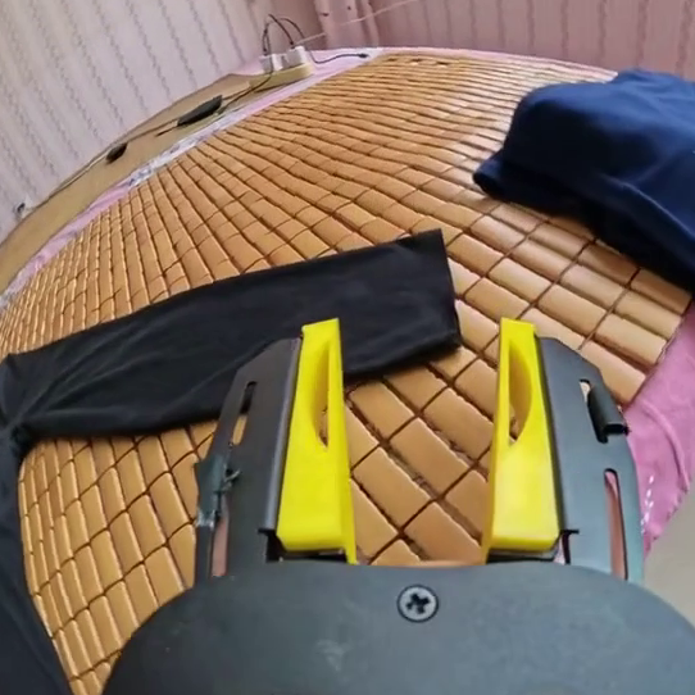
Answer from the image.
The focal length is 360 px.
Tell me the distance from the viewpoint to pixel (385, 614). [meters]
It's about 0.043 m away.
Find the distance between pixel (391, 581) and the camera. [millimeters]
Somewhere near 47 mm.
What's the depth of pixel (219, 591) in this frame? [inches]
I'd say 1.9 in.
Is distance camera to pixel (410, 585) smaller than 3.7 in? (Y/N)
Y.
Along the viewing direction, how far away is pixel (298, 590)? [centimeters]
Maybe 4.8 cm.
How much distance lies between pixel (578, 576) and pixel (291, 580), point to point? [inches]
About 1.7 in.
